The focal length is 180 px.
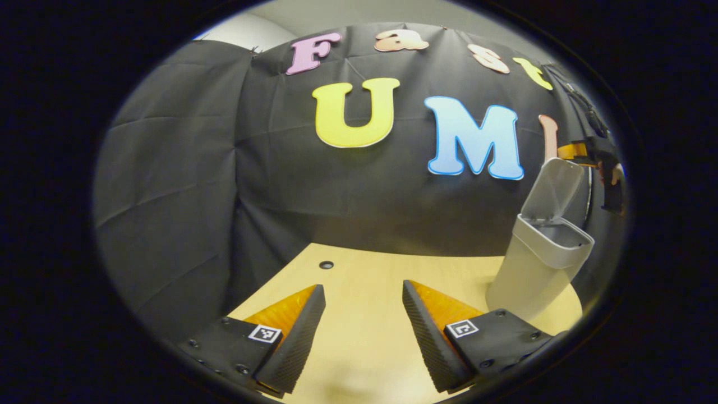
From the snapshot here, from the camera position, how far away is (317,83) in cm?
59.5

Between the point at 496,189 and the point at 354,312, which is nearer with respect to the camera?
the point at 354,312

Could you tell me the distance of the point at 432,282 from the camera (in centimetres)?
55.9

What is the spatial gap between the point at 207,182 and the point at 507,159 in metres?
1.32

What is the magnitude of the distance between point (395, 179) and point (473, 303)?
0.58m

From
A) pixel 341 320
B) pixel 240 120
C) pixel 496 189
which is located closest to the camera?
pixel 341 320

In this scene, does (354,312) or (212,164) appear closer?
(354,312)

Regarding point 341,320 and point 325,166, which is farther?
point 325,166

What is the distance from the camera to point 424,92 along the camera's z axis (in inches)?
20.72

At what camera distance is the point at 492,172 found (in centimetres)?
53.1

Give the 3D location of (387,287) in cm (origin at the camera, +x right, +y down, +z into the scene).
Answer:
(8.9, 30.6, 54.9)

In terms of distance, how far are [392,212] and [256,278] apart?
3.320 ft

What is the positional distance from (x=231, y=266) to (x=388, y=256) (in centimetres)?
88.1

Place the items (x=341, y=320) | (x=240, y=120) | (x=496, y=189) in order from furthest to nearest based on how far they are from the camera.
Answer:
(x=240, y=120), (x=496, y=189), (x=341, y=320)

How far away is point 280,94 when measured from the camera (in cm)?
63.5

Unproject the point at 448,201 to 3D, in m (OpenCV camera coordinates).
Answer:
(0.337, -0.029, 0.634)

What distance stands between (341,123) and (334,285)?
67.1 cm

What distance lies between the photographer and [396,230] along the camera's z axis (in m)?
0.71

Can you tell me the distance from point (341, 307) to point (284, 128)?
2.702 feet

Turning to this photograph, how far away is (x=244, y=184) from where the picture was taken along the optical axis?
31.59 inches

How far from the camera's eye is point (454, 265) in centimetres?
64.8

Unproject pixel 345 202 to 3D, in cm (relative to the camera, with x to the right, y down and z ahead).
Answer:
(-6.3, -2.2, 71.4)

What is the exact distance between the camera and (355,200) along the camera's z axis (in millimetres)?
704
